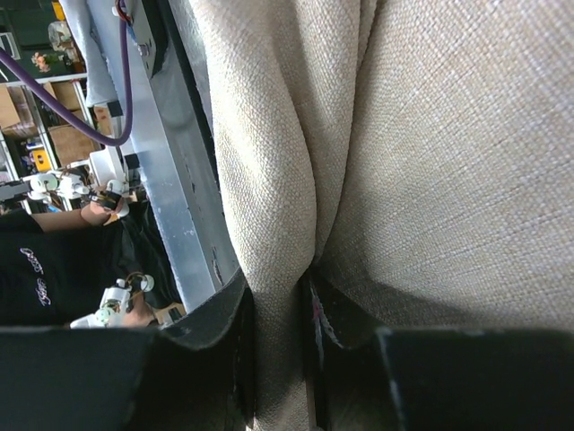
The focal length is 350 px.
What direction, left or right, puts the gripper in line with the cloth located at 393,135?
right
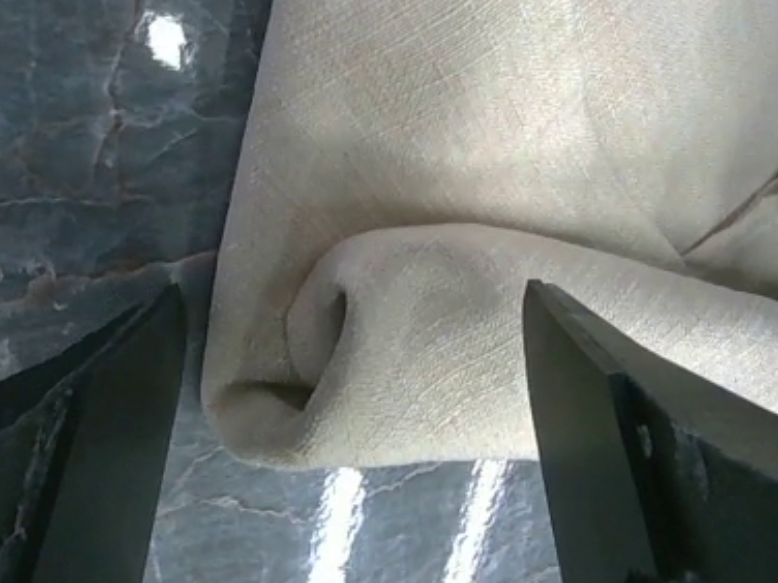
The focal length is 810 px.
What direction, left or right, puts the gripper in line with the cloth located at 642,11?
right
